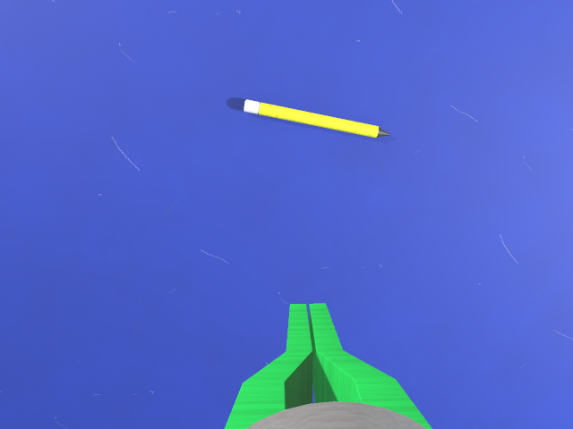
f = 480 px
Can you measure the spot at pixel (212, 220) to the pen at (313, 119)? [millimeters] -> The distance is about 122 millimeters.
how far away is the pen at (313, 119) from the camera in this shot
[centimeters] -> The depth is 38.6 centimeters.
